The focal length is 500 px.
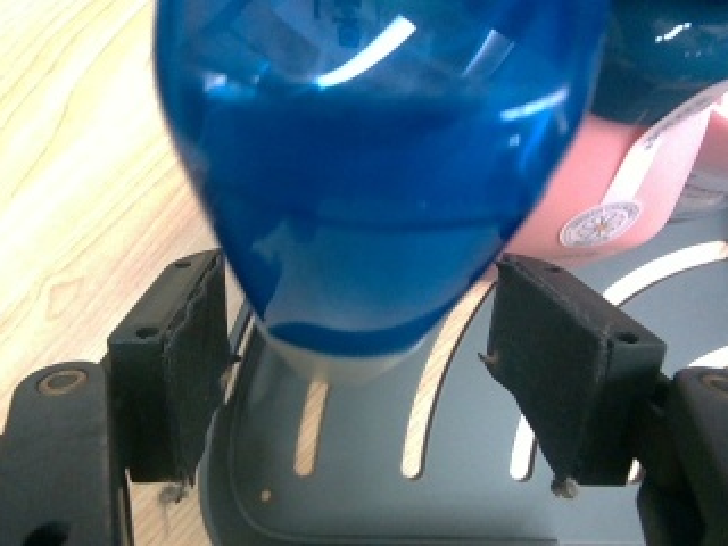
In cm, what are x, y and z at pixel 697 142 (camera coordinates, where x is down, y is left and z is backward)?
(-2.8, -7.1, -11.3)

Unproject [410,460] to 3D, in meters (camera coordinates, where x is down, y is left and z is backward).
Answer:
(0.071, -0.017, -0.189)

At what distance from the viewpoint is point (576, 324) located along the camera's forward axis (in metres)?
0.080

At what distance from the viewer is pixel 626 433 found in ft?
0.257

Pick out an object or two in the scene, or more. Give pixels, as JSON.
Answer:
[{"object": "blue bottle", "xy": [369, 171]}]

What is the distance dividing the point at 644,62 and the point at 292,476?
0.167 meters

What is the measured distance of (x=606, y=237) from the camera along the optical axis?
12.3 cm

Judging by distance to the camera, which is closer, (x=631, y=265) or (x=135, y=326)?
(x=135, y=326)

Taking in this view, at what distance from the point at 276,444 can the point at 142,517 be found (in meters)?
0.057

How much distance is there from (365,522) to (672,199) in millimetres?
145

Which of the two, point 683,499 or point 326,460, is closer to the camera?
point 683,499

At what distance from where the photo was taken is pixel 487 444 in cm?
19.2

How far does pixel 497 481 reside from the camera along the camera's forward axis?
0.190 meters

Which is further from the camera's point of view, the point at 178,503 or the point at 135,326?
the point at 178,503

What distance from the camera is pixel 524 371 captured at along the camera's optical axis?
0.311 feet

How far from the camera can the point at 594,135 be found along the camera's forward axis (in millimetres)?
92

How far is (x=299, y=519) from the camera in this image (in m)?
0.182
